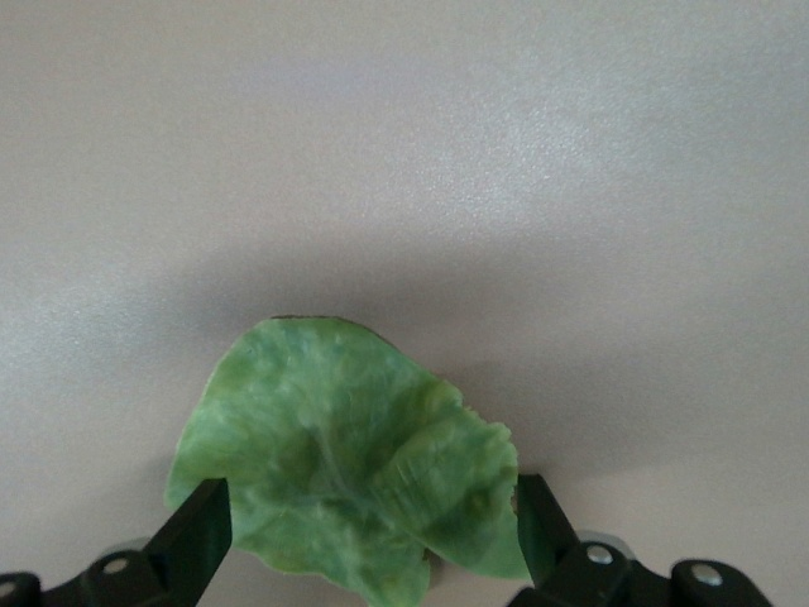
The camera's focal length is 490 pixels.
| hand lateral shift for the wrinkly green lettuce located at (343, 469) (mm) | 11 left |
